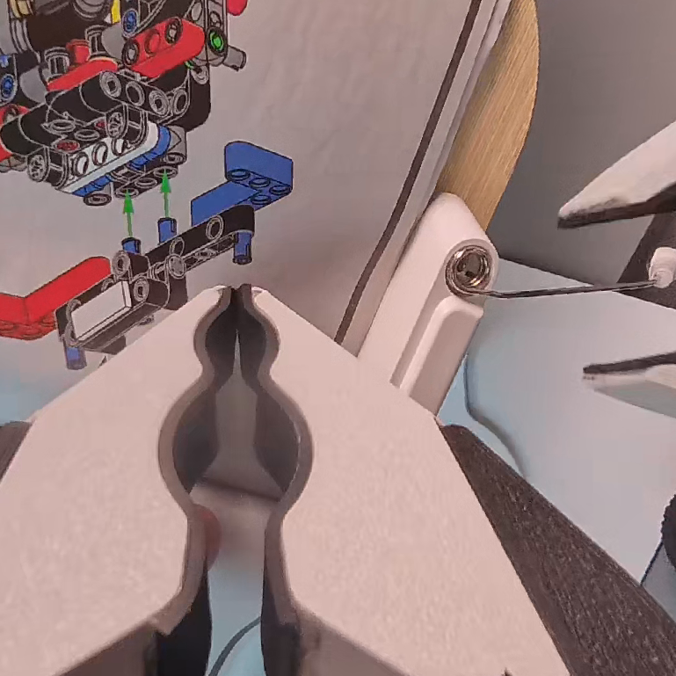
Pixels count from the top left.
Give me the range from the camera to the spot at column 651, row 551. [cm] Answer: 28.2
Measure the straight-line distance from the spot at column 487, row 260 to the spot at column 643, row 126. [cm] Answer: 18.8
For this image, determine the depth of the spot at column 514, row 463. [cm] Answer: 31.6
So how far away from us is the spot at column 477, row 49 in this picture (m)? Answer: 0.164
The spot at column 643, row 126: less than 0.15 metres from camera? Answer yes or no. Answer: no
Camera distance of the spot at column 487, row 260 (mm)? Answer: 161
